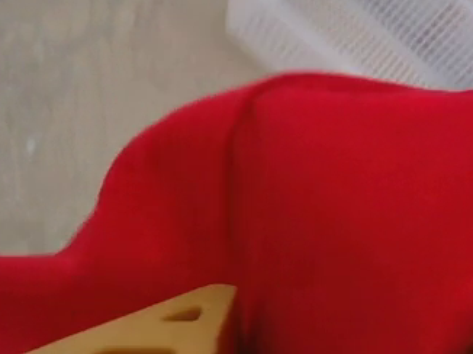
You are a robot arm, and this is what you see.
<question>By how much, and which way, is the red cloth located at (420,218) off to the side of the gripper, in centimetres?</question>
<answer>1.6 centimetres right</answer>
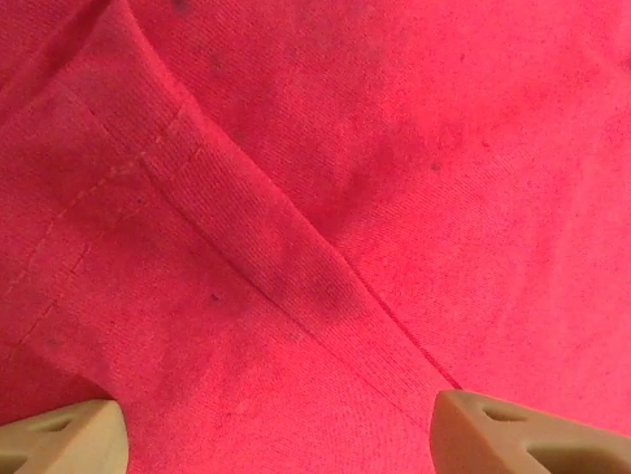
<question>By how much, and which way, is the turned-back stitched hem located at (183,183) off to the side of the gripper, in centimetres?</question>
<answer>1.4 centimetres left</answer>
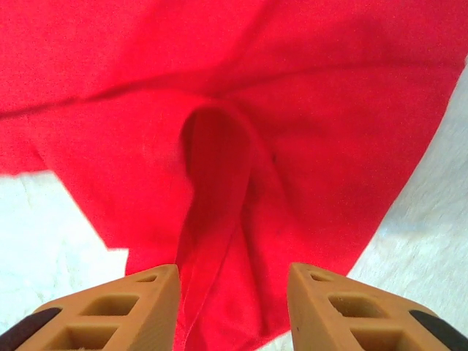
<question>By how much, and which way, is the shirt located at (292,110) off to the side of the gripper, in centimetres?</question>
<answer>2.5 centimetres right</answer>
